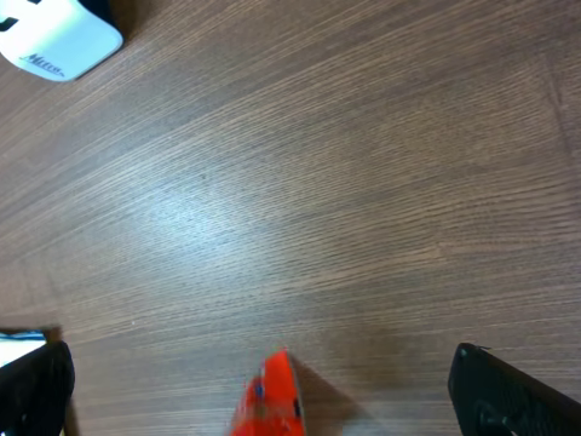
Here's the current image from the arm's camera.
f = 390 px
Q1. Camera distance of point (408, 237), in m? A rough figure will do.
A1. 0.26 meters.

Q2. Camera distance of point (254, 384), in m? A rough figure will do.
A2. 0.30 meters.

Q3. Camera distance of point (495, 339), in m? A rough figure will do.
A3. 0.25 meters.

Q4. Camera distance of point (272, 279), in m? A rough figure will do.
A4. 0.30 meters.

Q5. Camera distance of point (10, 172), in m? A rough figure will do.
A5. 0.39 meters.

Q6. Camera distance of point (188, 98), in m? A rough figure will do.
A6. 0.30 meters.

